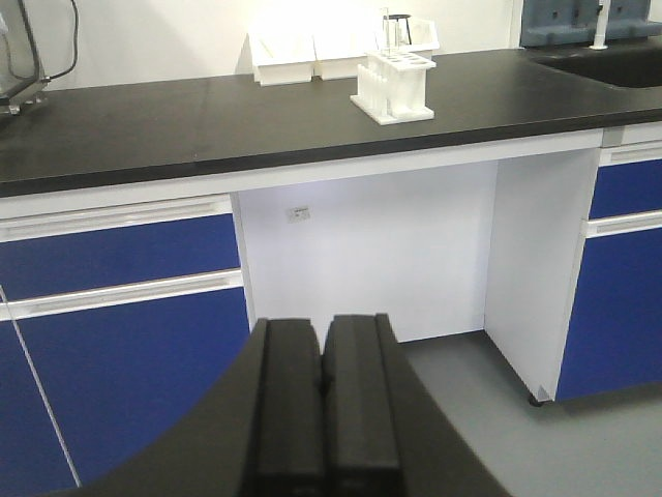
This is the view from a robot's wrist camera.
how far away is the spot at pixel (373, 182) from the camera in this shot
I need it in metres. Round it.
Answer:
Estimated at 1.29 metres.
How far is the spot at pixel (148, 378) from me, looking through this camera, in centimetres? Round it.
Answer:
It's roughly 98 centimetres from the lens.
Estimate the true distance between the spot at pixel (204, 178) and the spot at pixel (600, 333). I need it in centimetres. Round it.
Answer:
Around 91 centimetres.
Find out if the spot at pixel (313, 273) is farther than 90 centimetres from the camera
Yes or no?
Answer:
Yes
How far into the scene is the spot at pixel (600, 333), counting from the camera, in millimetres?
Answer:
I'd estimate 1125 millimetres.
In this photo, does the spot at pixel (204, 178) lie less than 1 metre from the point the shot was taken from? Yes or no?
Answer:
Yes
